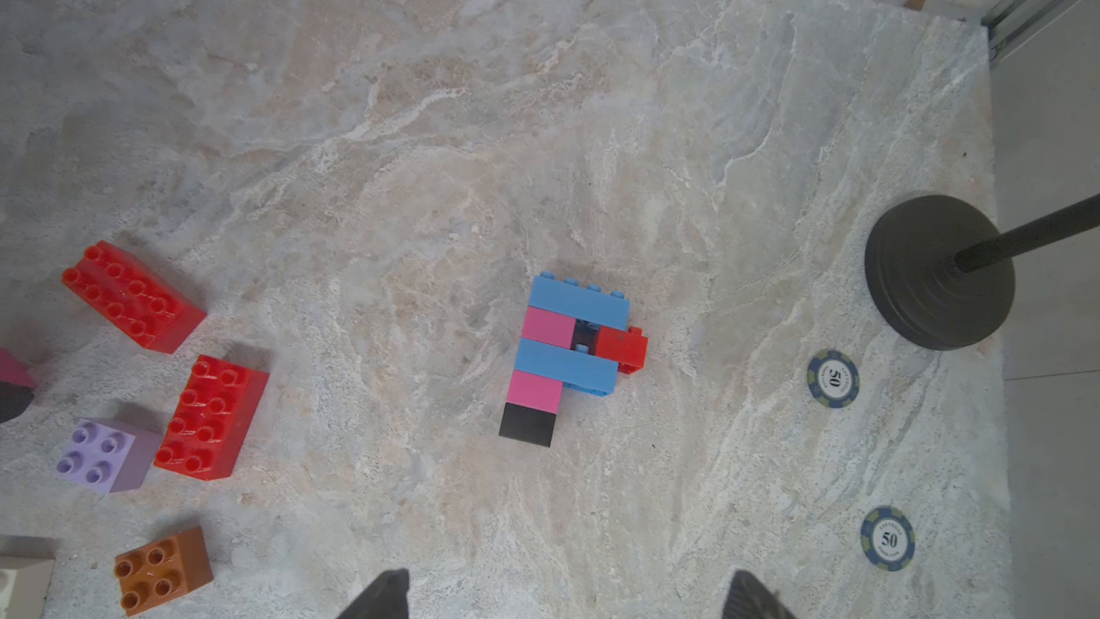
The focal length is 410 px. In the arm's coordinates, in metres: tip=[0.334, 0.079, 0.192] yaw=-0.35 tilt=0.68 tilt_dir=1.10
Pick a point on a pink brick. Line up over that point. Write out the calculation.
Pink brick: pixel (534, 390)
Where the gripper would land: (538, 497)
Gap right in the image ≈ -0.006 m
Gap up in the image ≈ 0.062 m
Image right, in the arm's axes = (cos(yaw), sin(yaw)) = (cos(-0.35), sin(-0.35)) = (0.939, -0.343)
Image up, in the arm's axes = (-sin(yaw), cos(yaw)) = (0.343, 0.939)
Move = gap right × image right + gap up × image up = -0.006 × (0.939, -0.343) + 0.062 × (0.343, 0.939) = (0.016, 0.060) m
Goal = tip + move = (0.334, 0.079) + (0.016, 0.060) = (0.350, 0.139) m
Length of the move = √(0.016² + 0.060²) = 0.062 m
Already lined up (within 0.02 m)? 0.062 ≥ 0.02, so no
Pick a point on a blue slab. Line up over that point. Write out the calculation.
Blue slab: pixel (582, 370)
Where the gripper would land: (538, 497)
Gap right in the image ≈ 0.024 m
Gap up in the image ≈ 0.074 m
Image right, in the arm's axes = (cos(yaw), sin(yaw)) = (cos(-0.35), sin(-0.35)) = (0.939, -0.343)
Image up, in the arm's axes = (-sin(yaw), cos(yaw)) = (0.343, 0.939)
Move = gap right × image right + gap up × image up = 0.024 × (0.939, -0.343) + 0.074 × (0.343, 0.939) = (0.048, 0.061) m
Goal = tip + move = (0.334, 0.079) + (0.048, 0.061) = (0.382, 0.140) m
Length of the move = √(0.048² + 0.061²) = 0.078 m
Already lined up (within 0.02 m)? 0.078 ≥ 0.02, so no
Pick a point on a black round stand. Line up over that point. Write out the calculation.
Black round stand: pixel (941, 275)
Where the gripper would land: (538, 497)
Gap right in the image ≈ 0.297 m
Gap up in the image ≈ 0.149 m
Image right, in the arm's axes = (cos(yaw), sin(yaw)) = (cos(-0.35), sin(-0.35)) = (0.939, -0.343)
Image up, in the arm's axes = (-sin(yaw), cos(yaw)) = (0.343, 0.939)
Move = gap right × image right + gap up × image up = 0.297 × (0.939, -0.343) + 0.149 × (0.343, 0.939) = (0.330, 0.038) m
Goal = tip + move = (0.334, 0.079) + (0.330, 0.038) = (0.664, 0.117) m
Length of the move = √(0.330² + 0.038²) = 0.332 m
Already lined up (within 0.02 m)? 0.332 ≥ 0.02, so no
